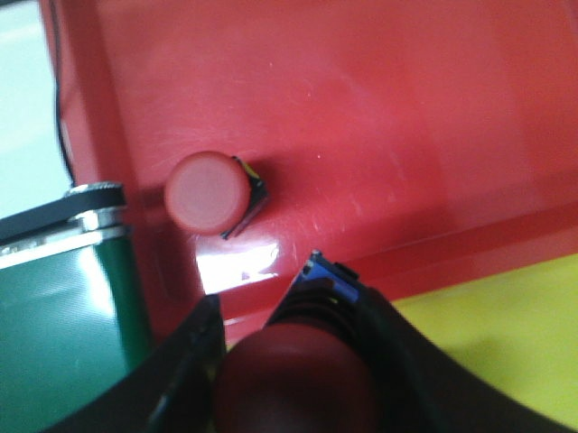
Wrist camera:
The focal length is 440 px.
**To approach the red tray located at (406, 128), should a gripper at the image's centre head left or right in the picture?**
Right.

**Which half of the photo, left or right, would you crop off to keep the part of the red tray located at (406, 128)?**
Left.

